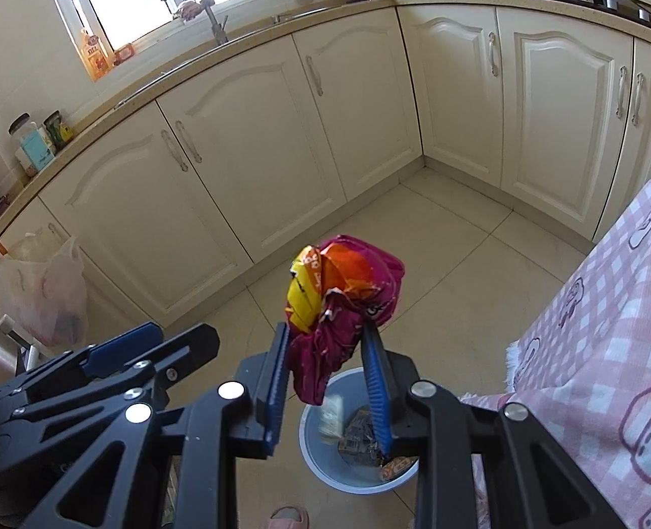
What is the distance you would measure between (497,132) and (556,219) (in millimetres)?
361

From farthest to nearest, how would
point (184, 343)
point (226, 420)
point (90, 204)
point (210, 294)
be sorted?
point (210, 294), point (90, 204), point (184, 343), point (226, 420)

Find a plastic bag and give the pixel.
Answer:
(44, 289)

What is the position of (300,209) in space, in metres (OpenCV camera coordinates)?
(-0.089, -0.197, 1.096)

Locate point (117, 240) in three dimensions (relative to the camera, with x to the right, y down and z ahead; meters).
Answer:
(-0.622, -0.066, 0.775)

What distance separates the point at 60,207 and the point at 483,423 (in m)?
0.97

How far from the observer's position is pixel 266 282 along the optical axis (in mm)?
1144

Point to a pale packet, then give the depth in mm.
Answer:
[332, 420], 620 mm

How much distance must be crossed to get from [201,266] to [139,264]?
218 mm

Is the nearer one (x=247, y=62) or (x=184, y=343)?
(x=184, y=343)

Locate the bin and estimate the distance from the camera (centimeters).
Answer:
[311,451], 50.3 centimeters

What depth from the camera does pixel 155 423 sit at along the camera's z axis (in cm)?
6.4

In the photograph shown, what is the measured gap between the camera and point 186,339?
0.13 m

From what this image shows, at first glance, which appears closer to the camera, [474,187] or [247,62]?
[247,62]

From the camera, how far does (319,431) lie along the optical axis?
1.867ft

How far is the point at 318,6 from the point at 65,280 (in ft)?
5.10

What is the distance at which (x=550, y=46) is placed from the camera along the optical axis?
482 mm

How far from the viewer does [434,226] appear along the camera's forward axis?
3.581 feet

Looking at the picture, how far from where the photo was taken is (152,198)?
776 millimetres

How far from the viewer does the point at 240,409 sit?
0.07 m
